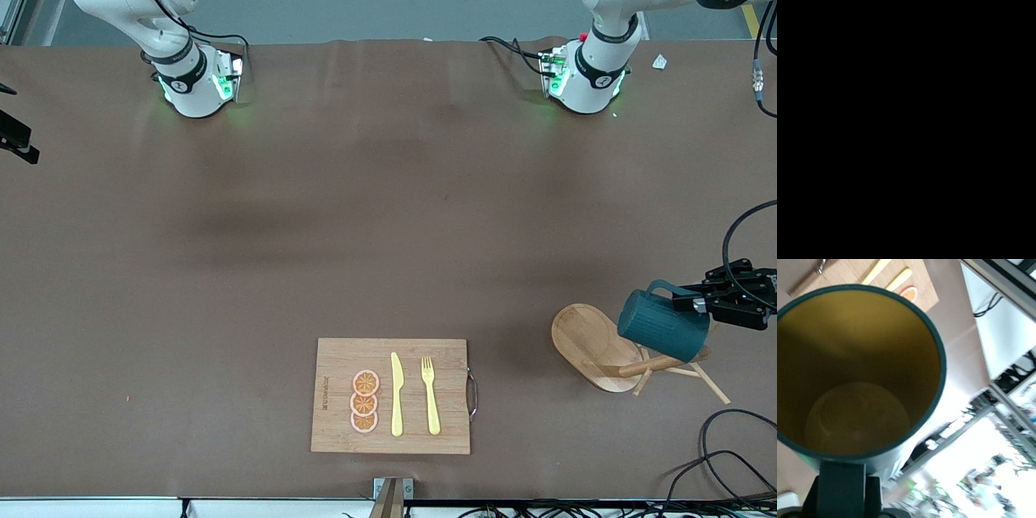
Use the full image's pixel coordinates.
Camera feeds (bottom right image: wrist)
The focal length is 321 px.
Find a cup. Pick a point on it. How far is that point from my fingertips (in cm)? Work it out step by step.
Where the fingertips would meet: at (846, 506), depth ≈ 16.4 cm
Cup: at (847, 374), depth ≈ 21.0 cm
Forward = object depth - fingertip depth = 21.0 - 16.4 = 4.6 cm
Right of the fingertips ≈ -0.2 cm
Down from the fingertips ≈ -7.0 cm
Total distance = √(forward² + right² + down²) = √(4.6² + (-0.2)² + (-7.0)²) = 8.4 cm
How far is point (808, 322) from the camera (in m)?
0.158
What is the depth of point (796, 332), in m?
0.158
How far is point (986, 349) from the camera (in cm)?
130.3
